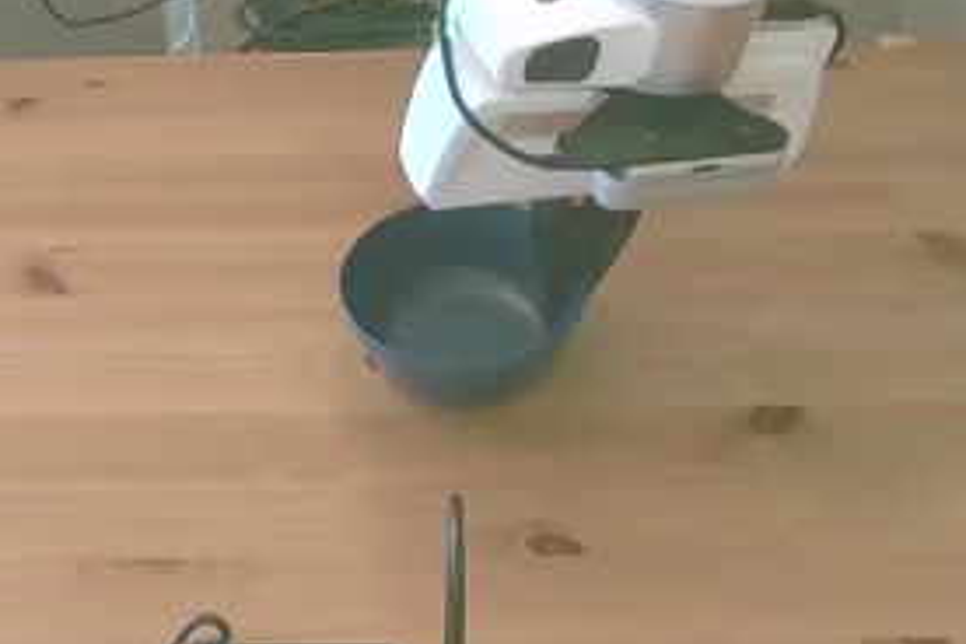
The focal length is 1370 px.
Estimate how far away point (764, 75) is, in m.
0.620
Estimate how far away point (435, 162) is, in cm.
59.6
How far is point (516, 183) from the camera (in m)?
0.623
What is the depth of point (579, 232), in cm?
66.9
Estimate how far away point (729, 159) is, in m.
0.652
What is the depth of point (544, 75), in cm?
56.3
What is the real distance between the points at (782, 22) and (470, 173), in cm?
15.8
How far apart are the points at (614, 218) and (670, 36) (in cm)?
13.8
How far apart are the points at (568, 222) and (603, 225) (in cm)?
2.1
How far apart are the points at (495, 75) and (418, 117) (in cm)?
5.9
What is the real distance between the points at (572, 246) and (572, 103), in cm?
11.4
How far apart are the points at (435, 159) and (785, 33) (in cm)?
17.5
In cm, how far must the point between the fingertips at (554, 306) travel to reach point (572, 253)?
5.2
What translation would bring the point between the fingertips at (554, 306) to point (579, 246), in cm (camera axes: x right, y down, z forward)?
0.5, -3.4, -4.4
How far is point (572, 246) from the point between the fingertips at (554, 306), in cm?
5.7
